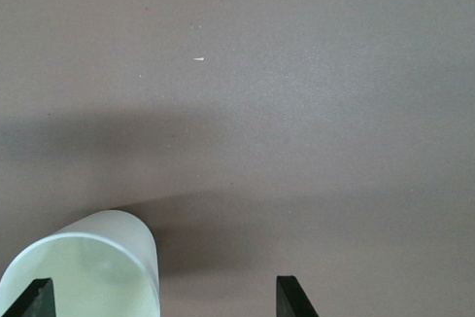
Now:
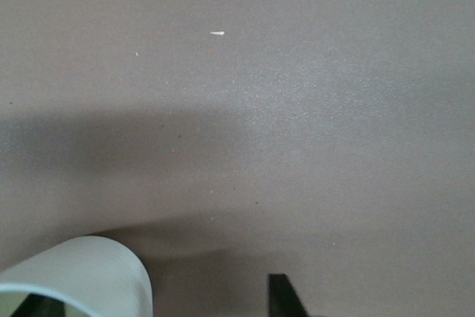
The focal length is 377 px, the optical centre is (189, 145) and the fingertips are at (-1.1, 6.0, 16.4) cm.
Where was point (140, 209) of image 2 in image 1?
[146, 190]
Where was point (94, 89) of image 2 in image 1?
[107, 102]
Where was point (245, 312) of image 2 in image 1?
[230, 267]
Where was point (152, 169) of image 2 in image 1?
[154, 160]
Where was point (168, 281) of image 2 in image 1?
[168, 243]
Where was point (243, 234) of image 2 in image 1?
[224, 208]
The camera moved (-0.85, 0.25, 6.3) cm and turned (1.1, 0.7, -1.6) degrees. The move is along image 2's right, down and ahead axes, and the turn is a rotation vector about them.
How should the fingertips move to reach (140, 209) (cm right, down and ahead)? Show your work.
In image 1: (146, 190)
Lens distortion: small
With the camera's turn undone = (146, 190) rotated by (-1.1, -0.7, 1.6) degrees = (140, 196)
Parallax in y = 196 - 209 = -13 px
Pixels from centre = 196 - 145 = 51 px
Depth = (focal length · move down - pixels from centre · move ahead) / parallax = (377 · 0.25 - 51 · 6.3) / (-13) = (94.25 - 321.3) / (-13) = -227.05 / (-13) = 17.5 cm
Right of the camera = (x - centre x) · depth / focal length = (140 - 189) · 17.5 / 377 = -2.3 cm
Down from the camera = (y - centre y) · depth / focal length = (209 - 145) · 17.5 / 377 = 3.0 cm
From the fingertips = (right, down, depth) - fingertips = (-2.3, 3.0, 17.5) - (-1.1, 6.0, 16.4) = (-1.2, -3.0, 1.1) cm
Would the fingertips close on that exact spot? no
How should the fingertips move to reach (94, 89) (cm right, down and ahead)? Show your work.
In image 1: (107, 102)
Lens distortion: small
With the camera's turn undone = (107, 102) rotated by (-1.1, -0.7, 1.6) degrees = (103, 107)
Parallax in y = 107 - 89 = 18 px
Pixels from centre = 107 - 145 = -38 px
Depth = (focal length · move down - pixels from centre · move ahead) / parallax = (377 · 0.25 - (-38) · 6.3) / 18 = (94.25 - (-239.4)) / 18 = 333.65 / 18 = 18.5 cm
Right of the camera = (x - centre x) · depth / focal length = (94 - 189) · 18.5 / 377 = -4.7 cm
Down from the camera = (y - centre y) · depth / focal length = (89 - 145) · 18.5 / 377 = -2.7 cm
From the fingertips = (right, down, depth) - fingertips = (-4.7, -2.7, 18.5) - (-1.1, 6.0, 16.4) = (-3.6, -8.7, 2.1) cm
Would the fingertips close on that exact spot? no
